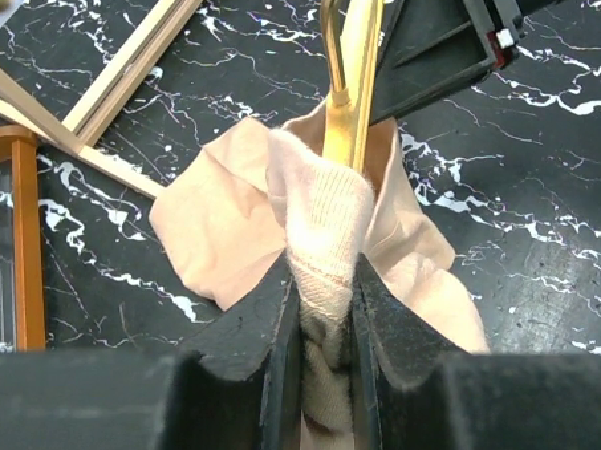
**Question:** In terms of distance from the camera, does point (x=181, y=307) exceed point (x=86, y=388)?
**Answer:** yes

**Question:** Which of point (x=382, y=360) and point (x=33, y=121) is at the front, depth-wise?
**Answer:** point (x=382, y=360)

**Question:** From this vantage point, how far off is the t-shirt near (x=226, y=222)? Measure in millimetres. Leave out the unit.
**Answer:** 456

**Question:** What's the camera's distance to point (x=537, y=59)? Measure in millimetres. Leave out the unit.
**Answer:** 496

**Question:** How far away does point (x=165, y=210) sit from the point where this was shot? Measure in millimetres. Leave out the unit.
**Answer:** 462

